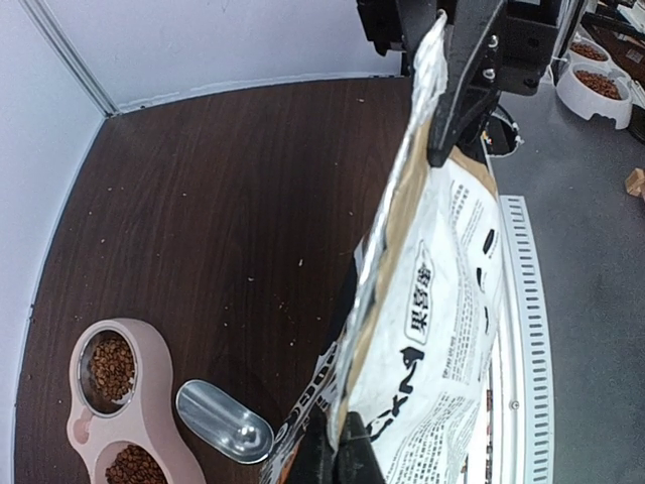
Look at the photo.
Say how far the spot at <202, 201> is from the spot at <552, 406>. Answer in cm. Roughly 55.9cm
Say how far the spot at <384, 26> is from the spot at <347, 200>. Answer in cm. Roughly 31.3cm
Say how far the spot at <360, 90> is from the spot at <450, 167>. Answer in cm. Roughly 44.6cm
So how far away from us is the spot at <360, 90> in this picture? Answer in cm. Roughly 55.5cm
